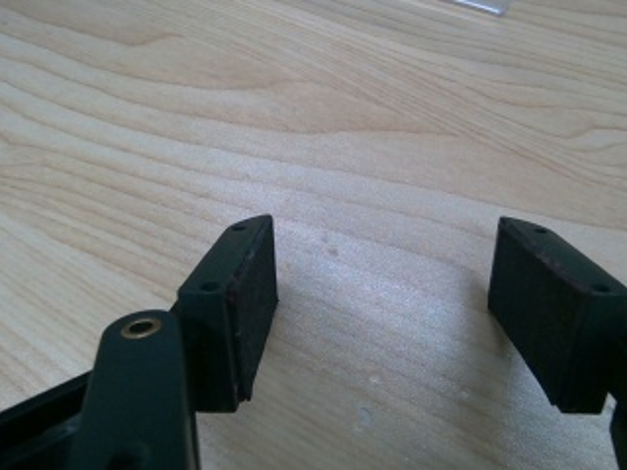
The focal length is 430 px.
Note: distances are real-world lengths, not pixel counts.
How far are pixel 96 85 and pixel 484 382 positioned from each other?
0.15 metres

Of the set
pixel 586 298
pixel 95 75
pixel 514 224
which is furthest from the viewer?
pixel 95 75

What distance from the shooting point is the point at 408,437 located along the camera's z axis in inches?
3.59

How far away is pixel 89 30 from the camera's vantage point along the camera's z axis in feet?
0.54

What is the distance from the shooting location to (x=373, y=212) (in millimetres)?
119

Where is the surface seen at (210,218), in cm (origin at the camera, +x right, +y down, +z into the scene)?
(-2.8, -0.5, 12.1)

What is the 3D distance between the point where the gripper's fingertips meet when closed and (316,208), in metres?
0.02

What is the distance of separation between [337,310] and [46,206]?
0.290 feet

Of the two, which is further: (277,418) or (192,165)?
(192,165)

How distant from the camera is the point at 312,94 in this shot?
0.14 metres

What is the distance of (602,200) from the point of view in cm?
11.6

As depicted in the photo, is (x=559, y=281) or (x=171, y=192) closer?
(x=559, y=281)

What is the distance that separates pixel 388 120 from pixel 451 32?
0.170 feet

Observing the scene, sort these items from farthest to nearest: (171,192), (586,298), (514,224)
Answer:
(171,192), (514,224), (586,298)

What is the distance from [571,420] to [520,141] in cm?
8.1

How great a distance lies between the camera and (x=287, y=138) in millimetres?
134

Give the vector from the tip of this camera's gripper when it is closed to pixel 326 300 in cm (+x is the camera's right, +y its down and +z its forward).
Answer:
(-1.5, 1.0, -0.4)

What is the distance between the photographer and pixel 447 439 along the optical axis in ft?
0.30

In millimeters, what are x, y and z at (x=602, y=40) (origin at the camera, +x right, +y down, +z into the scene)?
(108, -73, 149)

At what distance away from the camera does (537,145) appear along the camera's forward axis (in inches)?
5.01

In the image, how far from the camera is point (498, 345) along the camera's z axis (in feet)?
0.33

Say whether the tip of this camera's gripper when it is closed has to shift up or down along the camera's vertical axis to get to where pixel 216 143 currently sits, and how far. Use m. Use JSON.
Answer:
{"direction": "up", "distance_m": 0.035}

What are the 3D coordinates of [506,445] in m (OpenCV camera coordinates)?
(0.042, 0.046, 0.089)

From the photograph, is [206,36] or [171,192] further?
[206,36]

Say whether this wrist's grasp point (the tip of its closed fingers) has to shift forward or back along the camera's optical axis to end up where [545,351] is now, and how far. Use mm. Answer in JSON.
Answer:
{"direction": "back", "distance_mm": 39}

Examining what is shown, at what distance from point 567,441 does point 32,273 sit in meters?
0.14
